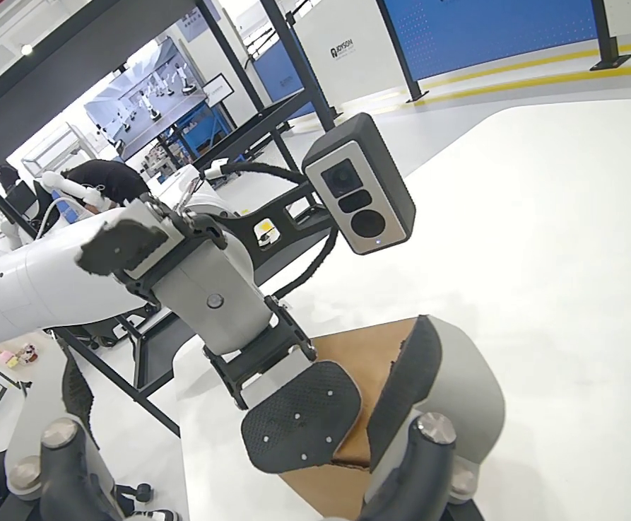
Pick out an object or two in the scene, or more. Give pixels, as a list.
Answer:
- carton panel (361, 349)

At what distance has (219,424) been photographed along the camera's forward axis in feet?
0.95

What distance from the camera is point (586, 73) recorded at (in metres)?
1.98

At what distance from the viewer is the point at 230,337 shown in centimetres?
17.0

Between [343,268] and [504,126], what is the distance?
29.5 centimetres

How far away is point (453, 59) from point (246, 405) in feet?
9.87

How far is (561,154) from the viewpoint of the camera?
0.39m

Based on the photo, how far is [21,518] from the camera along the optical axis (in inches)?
2.12

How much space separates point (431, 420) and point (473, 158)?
0.45 metres

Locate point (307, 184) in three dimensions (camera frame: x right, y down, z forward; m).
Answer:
(-0.006, -0.044, 0.214)

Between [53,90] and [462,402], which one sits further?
[53,90]

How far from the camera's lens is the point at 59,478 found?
0.06 meters

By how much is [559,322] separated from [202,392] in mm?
309

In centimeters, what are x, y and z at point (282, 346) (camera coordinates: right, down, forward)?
(-1.7, 4.5, 17.1)

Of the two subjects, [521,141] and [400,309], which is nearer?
[400,309]

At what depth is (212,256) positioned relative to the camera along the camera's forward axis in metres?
0.15

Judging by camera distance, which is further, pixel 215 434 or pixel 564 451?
pixel 215 434

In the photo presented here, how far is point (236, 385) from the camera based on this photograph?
16.6cm
